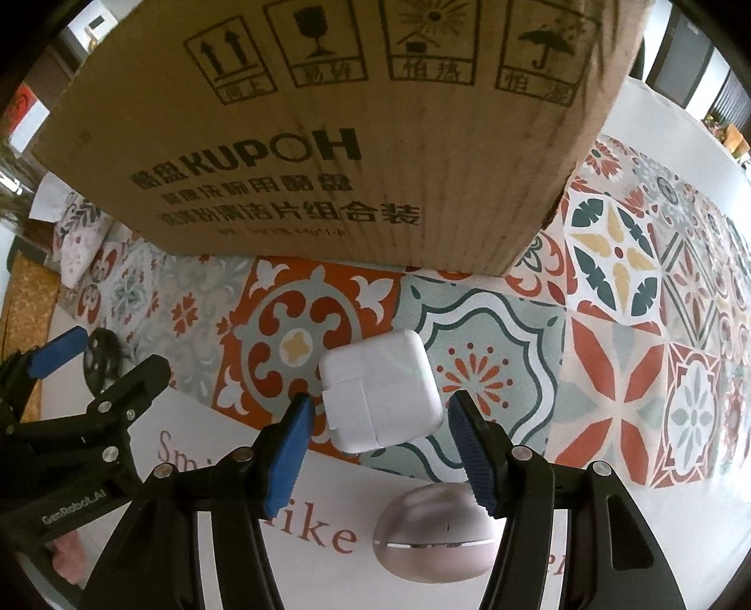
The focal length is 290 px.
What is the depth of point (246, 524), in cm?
4.6
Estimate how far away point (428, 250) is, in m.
0.122
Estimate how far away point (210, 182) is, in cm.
8.5
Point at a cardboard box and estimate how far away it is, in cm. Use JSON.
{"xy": [394, 132], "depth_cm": 6.0}
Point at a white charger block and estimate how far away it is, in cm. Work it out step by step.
Location: (381, 399)
Edges: (324, 408), (432, 376)
Size in the image = √((432 - 324)² + (408 - 376)²) = 113 px
Actual size ≈ 4.4 cm
Distance from the camera = focal length · actual size / size in the image = 290 · 4.4 / 113 = 11.3 cm
